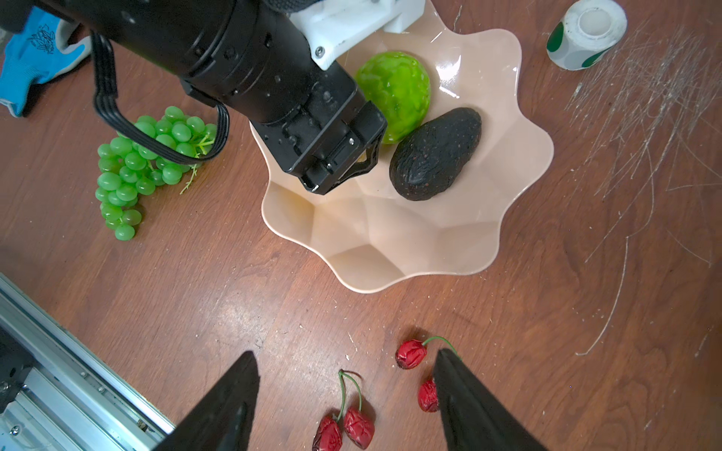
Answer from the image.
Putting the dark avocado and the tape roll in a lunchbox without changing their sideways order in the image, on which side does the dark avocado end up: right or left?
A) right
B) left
B
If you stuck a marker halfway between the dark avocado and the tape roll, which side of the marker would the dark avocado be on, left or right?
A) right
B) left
B
